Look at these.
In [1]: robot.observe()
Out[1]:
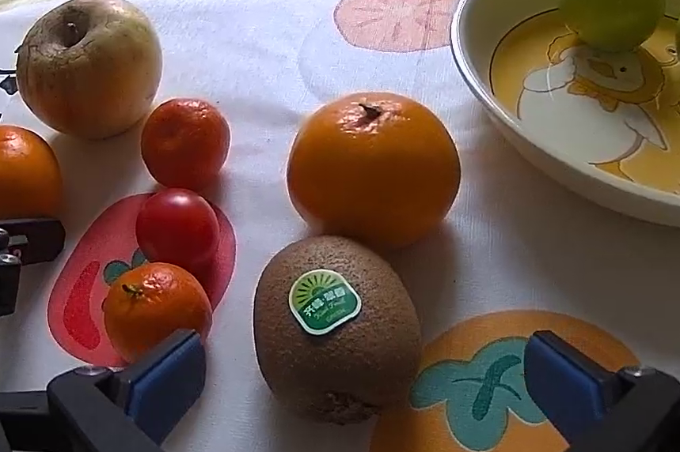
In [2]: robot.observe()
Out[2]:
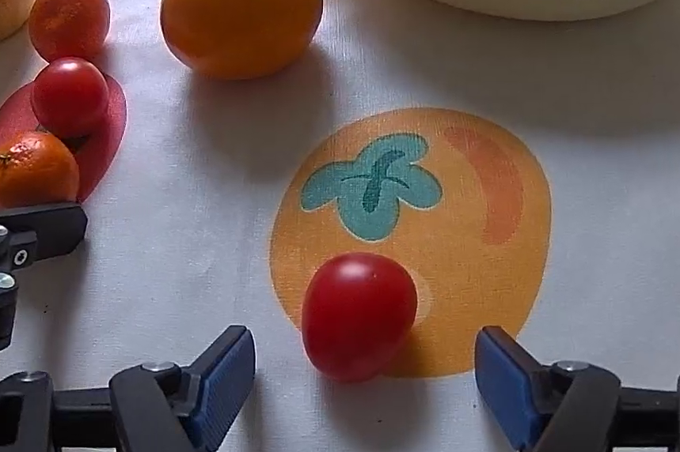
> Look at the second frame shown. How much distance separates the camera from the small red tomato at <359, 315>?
The distance from the camera to the small red tomato at <359, 315> comes out to 147 mm.
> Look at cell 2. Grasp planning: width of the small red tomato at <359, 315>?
In reality, the small red tomato at <359, 315> is 29 mm wide.
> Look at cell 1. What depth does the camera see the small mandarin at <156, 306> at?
The z-distance from the camera to the small mandarin at <156, 306> is 176 mm.
